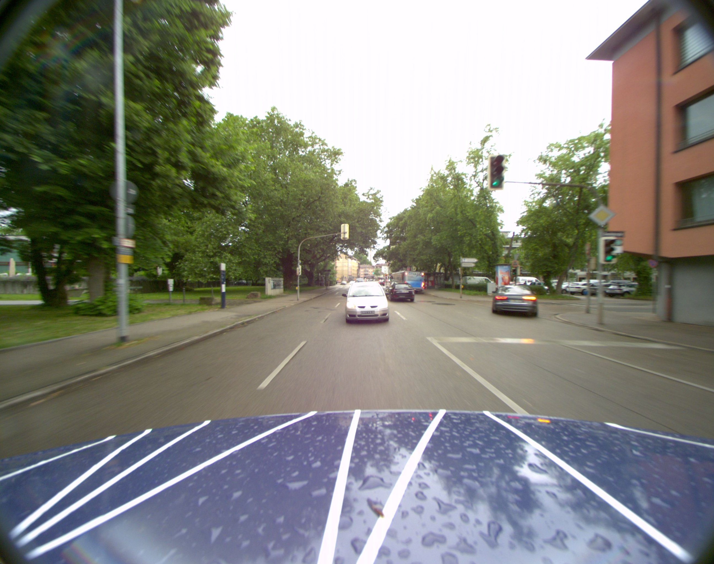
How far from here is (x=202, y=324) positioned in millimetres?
9843

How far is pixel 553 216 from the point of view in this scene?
25780 mm

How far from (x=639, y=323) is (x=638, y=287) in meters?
22.9

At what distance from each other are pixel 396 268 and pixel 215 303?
60.3m

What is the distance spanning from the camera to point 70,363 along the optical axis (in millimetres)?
5253

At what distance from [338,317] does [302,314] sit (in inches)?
104

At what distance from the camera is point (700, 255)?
27.0 ft

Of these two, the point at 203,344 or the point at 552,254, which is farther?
the point at 552,254

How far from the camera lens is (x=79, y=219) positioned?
8771mm

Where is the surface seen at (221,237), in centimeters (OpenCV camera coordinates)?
(-1394, -480, 2560)

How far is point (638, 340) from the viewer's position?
7627mm

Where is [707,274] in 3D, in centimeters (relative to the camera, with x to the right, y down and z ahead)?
(1163, -34, 835)

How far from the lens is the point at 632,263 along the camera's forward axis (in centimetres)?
2627

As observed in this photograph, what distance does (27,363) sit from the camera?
515cm

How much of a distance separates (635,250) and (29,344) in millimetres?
19873

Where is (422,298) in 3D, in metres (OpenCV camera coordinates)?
(6.04, 1.30, 23.69)

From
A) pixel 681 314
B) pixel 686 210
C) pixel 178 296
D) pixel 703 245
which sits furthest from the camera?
pixel 178 296

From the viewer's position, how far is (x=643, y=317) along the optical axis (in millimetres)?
11903

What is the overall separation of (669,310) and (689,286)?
1.01m

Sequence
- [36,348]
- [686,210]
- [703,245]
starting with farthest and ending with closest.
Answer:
[686,210]
[703,245]
[36,348]

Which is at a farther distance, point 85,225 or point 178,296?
point 178,296

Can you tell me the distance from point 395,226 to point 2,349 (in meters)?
52.7
